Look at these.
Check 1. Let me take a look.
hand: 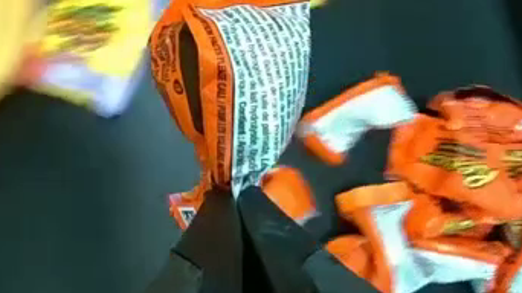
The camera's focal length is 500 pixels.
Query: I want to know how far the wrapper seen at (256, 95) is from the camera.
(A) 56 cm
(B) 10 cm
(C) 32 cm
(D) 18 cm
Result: (B)
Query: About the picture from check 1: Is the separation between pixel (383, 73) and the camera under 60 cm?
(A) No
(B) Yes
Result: (B)
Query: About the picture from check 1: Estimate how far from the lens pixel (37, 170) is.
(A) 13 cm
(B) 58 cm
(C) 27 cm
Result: (C)
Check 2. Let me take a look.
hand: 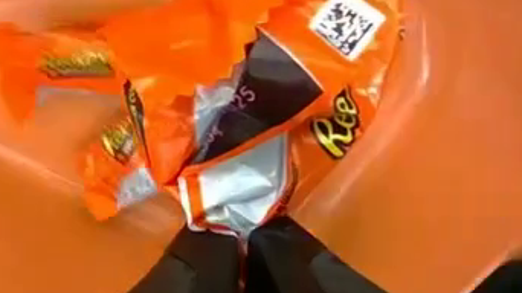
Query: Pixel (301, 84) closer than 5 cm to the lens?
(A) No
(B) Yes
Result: (A)
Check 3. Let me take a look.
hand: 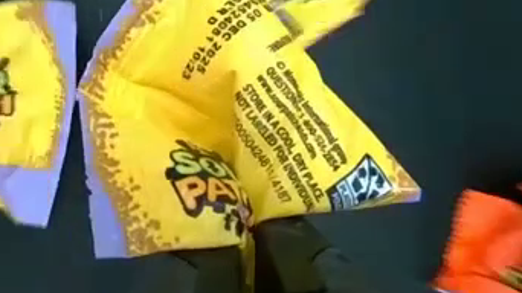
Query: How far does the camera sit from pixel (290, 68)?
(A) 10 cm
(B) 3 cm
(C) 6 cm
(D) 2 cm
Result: (A)
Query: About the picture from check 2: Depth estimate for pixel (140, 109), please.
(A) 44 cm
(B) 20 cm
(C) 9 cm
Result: (C)
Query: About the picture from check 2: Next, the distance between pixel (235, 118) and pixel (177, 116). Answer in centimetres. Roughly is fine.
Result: 1 cm
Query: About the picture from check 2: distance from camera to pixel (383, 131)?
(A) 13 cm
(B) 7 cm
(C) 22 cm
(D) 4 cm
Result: (C)
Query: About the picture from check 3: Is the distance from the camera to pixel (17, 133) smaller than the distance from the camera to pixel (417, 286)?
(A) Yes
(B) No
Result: (A)
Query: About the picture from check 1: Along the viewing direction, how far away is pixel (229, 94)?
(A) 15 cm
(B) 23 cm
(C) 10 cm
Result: (C)
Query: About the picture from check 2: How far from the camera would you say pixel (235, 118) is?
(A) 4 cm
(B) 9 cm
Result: (B)
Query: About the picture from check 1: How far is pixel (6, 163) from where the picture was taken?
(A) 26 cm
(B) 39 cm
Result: (A)
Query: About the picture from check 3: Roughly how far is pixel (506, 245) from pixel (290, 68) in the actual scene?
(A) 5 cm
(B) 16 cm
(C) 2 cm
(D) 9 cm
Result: (B)
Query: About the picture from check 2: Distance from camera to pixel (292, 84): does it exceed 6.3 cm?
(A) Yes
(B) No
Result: (A)
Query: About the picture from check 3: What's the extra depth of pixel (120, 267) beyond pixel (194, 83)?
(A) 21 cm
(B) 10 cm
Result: (B)
